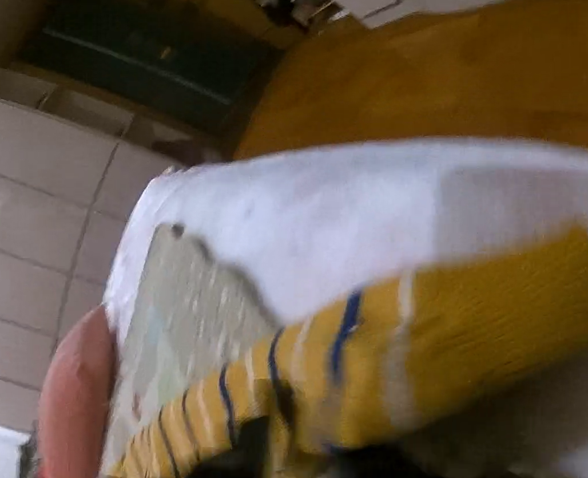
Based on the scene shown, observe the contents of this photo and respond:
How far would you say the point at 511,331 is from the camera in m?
0.068

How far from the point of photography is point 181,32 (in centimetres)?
247.9

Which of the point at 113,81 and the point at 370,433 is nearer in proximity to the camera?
the point at 370,433

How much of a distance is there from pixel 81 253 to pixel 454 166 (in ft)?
7.102

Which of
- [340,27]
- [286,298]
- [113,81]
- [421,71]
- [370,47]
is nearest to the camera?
[286,298]

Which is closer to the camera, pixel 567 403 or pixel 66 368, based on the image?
pixel 567 403

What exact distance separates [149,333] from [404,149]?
1.075 ft

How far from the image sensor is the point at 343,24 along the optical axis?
1629 mm

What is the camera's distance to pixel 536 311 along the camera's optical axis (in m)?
0.067

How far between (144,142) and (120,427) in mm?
2395

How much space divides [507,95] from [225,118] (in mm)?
2474

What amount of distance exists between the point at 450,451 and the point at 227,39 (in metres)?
2.902

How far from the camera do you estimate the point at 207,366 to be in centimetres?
21.1

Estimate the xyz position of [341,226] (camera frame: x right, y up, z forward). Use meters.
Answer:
(0.023, 0.006, 0.169)

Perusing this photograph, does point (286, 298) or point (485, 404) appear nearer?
point (485, 404)

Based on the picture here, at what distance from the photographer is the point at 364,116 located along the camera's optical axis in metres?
1.156

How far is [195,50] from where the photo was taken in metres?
2.711

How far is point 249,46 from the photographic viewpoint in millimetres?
2426

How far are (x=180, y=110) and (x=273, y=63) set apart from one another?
903 millimetres

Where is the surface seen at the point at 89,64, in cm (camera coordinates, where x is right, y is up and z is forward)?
(-166.3, 152.4, 231.2)

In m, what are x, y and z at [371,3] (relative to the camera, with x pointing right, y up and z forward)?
(0.301, 0.971, 1.172)

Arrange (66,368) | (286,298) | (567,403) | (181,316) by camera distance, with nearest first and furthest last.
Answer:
(567,403), (286,298), (181,316), (66,368)

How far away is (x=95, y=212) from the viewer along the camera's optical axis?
72.99 inches
